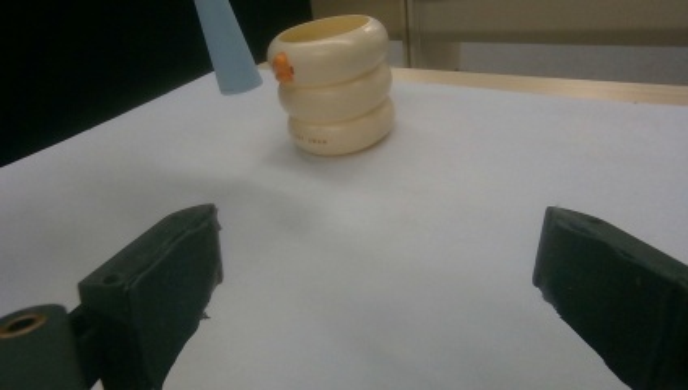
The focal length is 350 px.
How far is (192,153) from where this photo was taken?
36.9 cm

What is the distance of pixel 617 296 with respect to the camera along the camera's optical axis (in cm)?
6.9

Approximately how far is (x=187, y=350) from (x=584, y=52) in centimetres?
181.6

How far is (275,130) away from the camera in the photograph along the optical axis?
382 mm

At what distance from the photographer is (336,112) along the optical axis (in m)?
0.287

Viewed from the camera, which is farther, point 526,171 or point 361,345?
point 526,171

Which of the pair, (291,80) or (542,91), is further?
(542,91)

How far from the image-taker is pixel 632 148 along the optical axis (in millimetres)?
263

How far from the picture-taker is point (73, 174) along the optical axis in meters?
0.374

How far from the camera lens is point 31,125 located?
0.526m

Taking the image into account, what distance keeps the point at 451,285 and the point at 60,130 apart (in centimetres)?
63.5

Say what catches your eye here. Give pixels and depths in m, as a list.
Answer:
- holder (338, 86): 0.278 m

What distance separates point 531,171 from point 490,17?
5.088 ft

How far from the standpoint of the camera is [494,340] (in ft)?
0.549

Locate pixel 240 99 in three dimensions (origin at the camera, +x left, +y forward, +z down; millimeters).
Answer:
(136, 470, -129)

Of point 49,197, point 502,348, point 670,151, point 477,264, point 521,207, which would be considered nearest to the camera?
point 502,348

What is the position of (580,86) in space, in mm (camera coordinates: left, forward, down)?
(-268, 394, -123)

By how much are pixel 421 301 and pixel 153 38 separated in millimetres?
651
